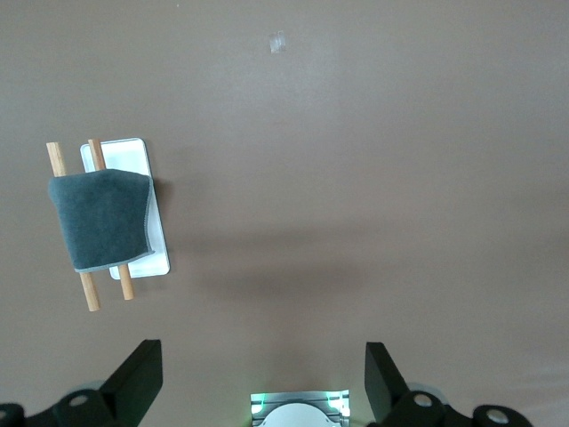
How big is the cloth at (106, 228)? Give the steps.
Real size ≈ 13.7 cm
Edges: (97, 171), (112, 266)
Size in pixels = sqrt((112 - 97)^2 + (266 - 171)^2) = 96 px
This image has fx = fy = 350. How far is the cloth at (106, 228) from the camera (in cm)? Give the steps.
Distance = focal length * real size / size in pixels = 350 * 13.7 / 96 = 49.9 cm
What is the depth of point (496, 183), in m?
0.59
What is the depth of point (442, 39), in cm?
54.3
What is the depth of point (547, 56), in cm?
54.9
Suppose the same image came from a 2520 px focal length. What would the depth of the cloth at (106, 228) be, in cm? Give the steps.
Distance = focal length * real size / size in pixels = 2520 * 13.7 / 96 = 359.6 cm
